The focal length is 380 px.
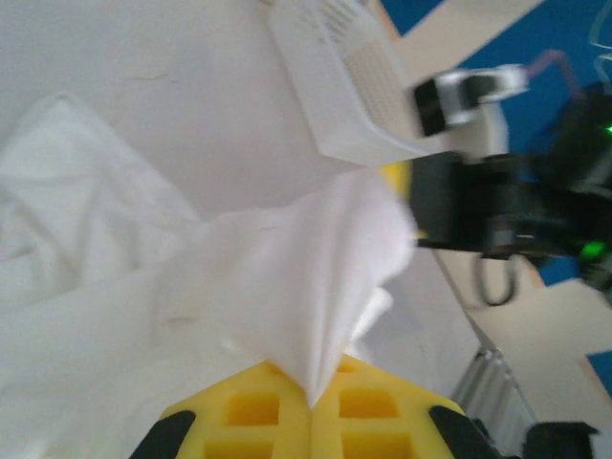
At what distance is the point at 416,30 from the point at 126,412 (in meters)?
0.748

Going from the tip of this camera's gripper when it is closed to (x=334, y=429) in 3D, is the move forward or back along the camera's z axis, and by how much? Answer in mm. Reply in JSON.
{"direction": "back", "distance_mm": 35}

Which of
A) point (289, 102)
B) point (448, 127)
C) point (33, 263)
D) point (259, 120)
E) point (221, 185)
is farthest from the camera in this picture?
point (289, 102)

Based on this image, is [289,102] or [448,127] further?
[289,102]

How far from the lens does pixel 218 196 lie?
1.221 ft

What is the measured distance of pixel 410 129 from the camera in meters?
0.674

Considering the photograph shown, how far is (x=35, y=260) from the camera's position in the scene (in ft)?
0.706

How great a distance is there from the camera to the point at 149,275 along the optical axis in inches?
9.70

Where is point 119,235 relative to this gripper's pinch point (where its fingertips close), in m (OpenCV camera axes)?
(-0.121, -0.031, 0.144)

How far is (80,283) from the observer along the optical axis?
0.222m

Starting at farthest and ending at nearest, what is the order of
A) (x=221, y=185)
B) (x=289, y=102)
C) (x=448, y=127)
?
(x=289, y=102), (x=221, y=185), (x=448, y=127)

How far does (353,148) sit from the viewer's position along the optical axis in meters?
0.530

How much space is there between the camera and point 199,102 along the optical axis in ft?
1.362

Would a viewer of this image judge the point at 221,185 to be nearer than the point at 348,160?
Yes

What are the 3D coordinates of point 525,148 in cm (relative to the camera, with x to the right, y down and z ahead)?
(36.6, -13.4, 62.4)

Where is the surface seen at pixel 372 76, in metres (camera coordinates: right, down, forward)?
(0.127, -0.295, 0.722)

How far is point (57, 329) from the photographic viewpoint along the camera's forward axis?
8.38 inches

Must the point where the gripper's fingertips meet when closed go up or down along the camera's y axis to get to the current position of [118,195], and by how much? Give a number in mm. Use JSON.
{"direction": "up", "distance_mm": 58}

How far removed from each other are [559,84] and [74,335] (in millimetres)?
710

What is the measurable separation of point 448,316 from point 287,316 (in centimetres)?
58.4

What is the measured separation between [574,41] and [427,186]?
0.534m

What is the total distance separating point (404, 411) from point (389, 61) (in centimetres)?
74.3

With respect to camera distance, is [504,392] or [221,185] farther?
[504,392]

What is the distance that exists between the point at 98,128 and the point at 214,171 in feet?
0.373

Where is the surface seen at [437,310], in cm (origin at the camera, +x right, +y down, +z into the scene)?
(20.6, 12.8, 59.0)

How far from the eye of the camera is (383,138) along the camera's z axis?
47.3 centimetres

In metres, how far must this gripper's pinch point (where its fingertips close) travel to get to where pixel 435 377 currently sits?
0.473
